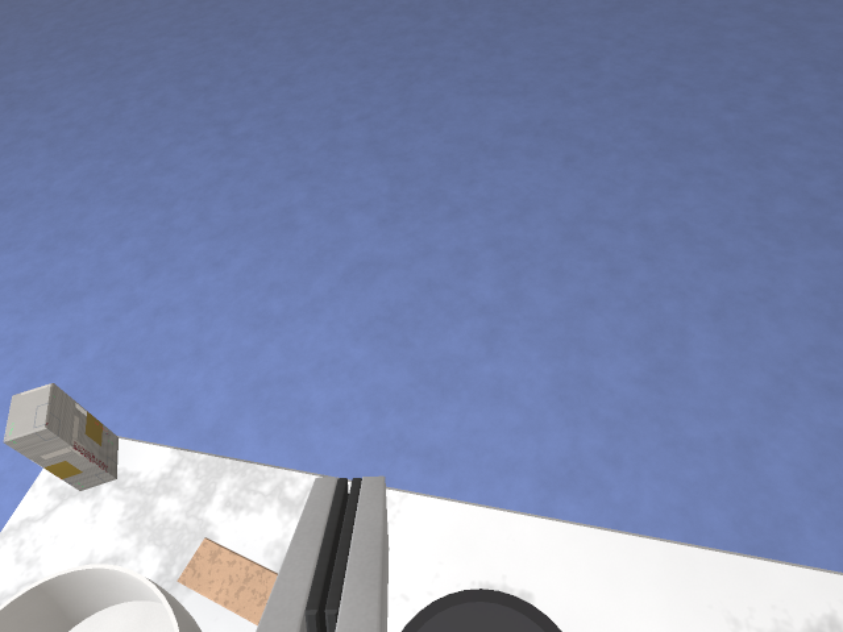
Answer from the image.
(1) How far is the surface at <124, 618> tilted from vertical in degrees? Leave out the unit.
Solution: 90
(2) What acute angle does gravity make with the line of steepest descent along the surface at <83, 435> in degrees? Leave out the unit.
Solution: 0
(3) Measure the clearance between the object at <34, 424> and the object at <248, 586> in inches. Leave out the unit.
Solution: 3.2
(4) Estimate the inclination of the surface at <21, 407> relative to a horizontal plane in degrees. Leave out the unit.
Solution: 0
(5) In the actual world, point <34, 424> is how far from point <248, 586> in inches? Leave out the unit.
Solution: 5.3
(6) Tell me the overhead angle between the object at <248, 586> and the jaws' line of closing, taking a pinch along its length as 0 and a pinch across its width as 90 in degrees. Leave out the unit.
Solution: 25
